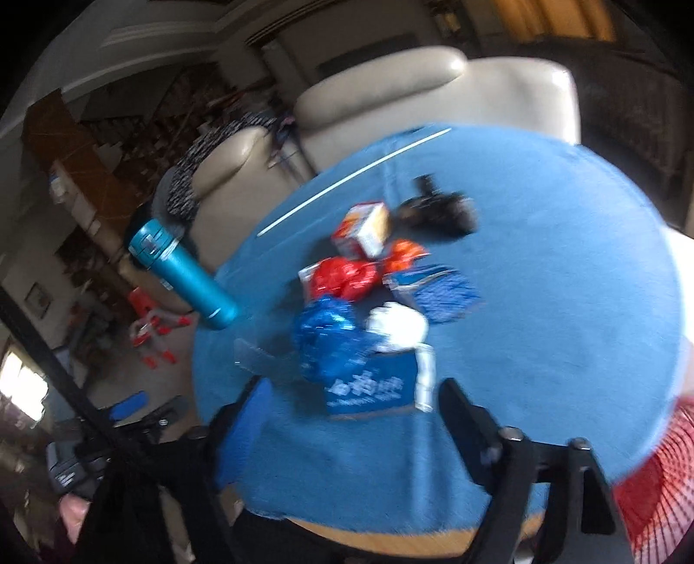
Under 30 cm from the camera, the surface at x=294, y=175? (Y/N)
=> N.
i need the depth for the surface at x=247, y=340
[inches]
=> Roughly 14.9 in.
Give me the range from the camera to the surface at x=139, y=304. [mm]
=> About 1579 mm.
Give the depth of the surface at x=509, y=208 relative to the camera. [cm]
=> The depth is 31.0 cm.
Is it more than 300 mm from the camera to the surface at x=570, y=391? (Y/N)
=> N.
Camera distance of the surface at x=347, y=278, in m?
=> 0.307 m from the camera.
